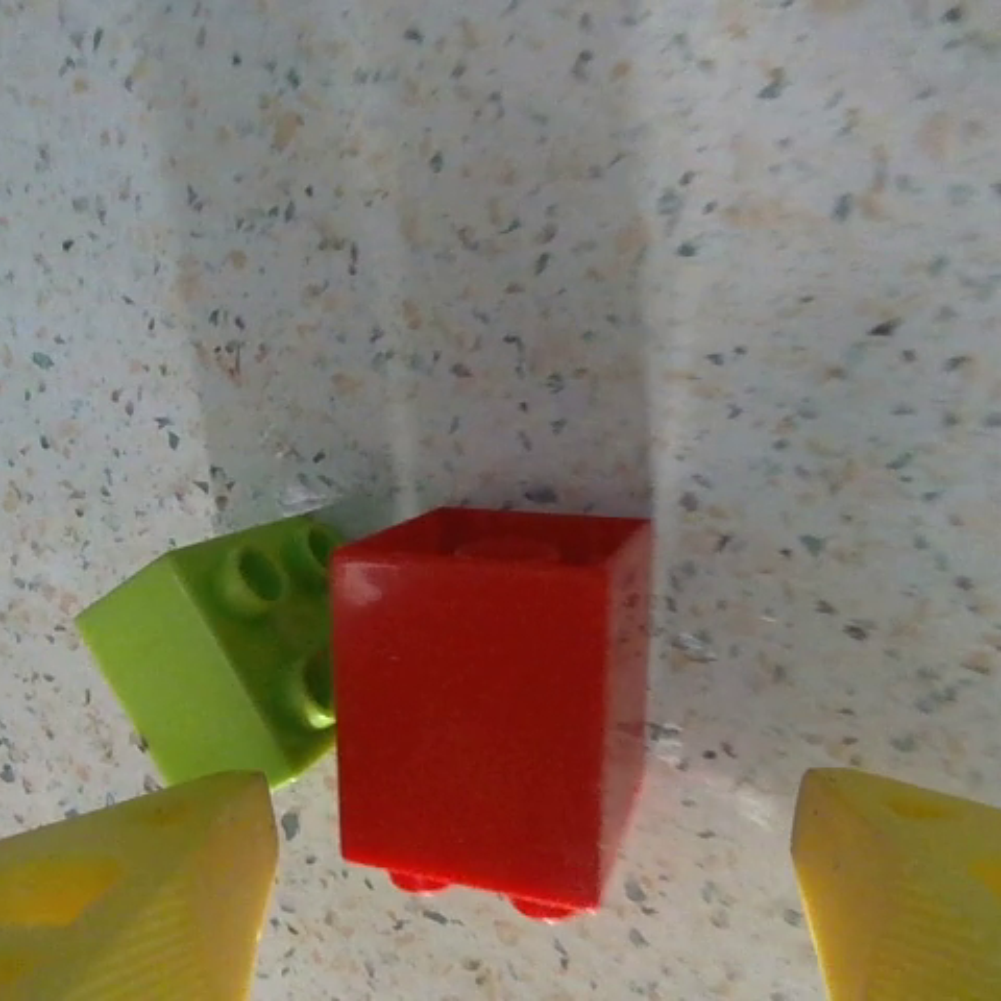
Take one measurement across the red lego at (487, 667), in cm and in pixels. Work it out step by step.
Physical size ~ 4.8 cm
Edge pixels: (478, 886), (494, 511)
Apparent size = sqrt((494 - 478)**2 + (886 - 511)**2) = 375 px
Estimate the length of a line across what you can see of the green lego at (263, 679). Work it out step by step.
Physical size ~ 3.1 cm
Edge pixels: (188, 546), (311, 764)
Apparent size = sqrt((311 - 188)**2 + (764 - 546)**2) = 250 px
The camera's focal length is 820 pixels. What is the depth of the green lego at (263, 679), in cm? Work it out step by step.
Depth = focal length * physical size / apparent size = 820 * 3.1 / 250 = 10.2 cm
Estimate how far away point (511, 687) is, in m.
0.09
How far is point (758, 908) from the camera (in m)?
0.12
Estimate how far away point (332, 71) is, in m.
0.12
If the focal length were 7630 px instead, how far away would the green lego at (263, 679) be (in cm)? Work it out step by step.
Depth = focal length * physical size / apparent size = 7630 * 3.1 / 250 = 94.6 cm
